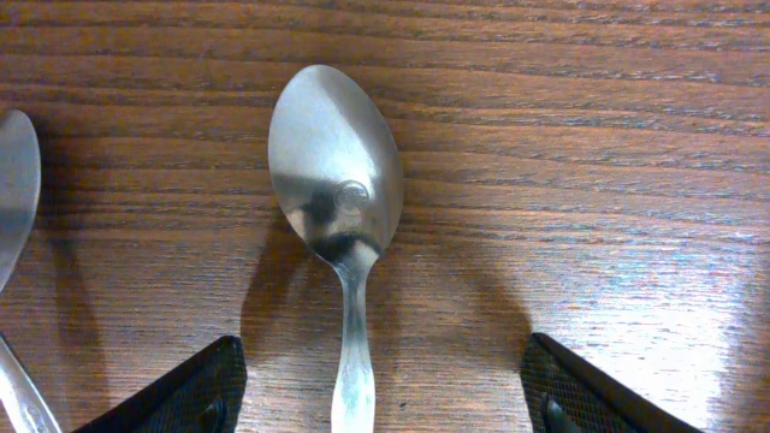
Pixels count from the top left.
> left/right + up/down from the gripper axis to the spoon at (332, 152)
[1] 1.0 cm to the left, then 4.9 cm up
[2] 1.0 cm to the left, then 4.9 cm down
[1]
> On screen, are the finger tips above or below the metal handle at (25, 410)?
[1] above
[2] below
[1]
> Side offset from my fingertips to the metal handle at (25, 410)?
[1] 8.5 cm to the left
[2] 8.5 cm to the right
[1]
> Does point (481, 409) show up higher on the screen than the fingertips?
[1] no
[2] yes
[1]
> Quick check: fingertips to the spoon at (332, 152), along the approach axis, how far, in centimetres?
0.7 cm
